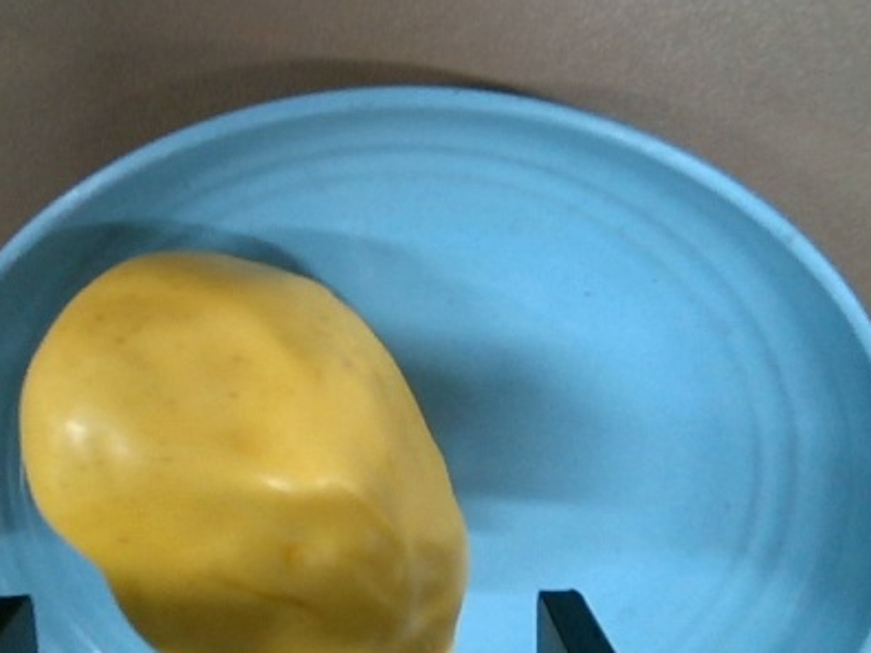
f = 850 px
> If the end effector wanted to touch the plate located at 658,390, how should it shift along each of its own axes?
a) 7 cm to the right, 4 cm up, 1 cm forward
b) 7 cm to the left, 4 cm down, 1 cm forward
c) 7 cm to the left, 4 cm up, 1 cm forward
d) 7 cm to the right, 4 cm down, 1 cm forward
a)
